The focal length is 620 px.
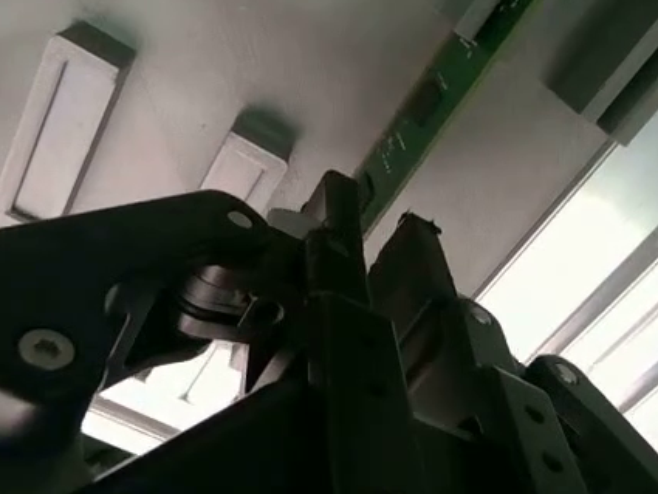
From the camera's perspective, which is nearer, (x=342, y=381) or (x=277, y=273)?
(x=342, y=381)

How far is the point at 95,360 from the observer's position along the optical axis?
7.1cm

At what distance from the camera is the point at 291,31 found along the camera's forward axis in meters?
0.156

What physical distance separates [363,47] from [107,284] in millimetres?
101

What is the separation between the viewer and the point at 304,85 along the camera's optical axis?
163 mm

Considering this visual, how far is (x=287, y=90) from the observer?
6.42 inches

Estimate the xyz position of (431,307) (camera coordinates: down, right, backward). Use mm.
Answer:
(13, 21, -127)

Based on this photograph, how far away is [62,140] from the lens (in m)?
0.160

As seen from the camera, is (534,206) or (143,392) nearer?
(534,206)

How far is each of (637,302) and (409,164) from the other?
4.16 inches

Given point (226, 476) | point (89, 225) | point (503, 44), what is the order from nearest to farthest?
point (226, 476), point (89, 225), point (503, 44)

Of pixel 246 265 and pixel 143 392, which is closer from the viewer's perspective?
pixel 246 265

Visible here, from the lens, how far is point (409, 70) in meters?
0.161

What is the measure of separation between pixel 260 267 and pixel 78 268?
35 mm

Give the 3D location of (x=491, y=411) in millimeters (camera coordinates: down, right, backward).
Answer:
(25, 24, -92)

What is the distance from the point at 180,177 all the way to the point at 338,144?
1.81 inches

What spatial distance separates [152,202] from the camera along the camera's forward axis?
107mm

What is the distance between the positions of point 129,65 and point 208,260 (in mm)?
80

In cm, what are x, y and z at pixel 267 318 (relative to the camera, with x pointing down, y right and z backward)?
(1.3, -1.1, -11.2)

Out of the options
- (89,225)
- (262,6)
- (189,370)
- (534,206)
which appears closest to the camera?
(89,225)

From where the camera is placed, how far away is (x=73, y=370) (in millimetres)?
69

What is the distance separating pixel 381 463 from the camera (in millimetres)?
71

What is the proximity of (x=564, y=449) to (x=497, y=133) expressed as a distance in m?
0.103
